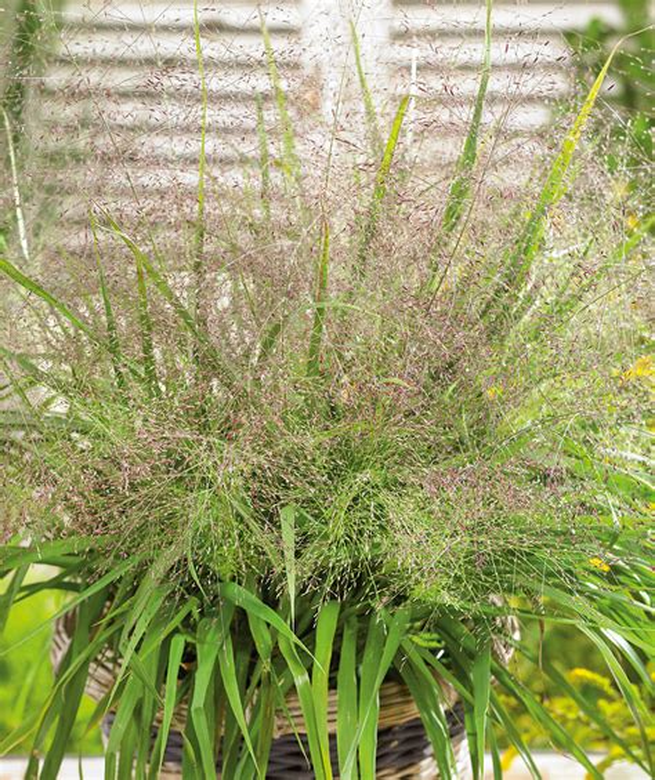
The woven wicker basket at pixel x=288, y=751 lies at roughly 136.7 centimeters from the camera.
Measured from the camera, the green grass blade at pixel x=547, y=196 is 133.0 centimeters away.
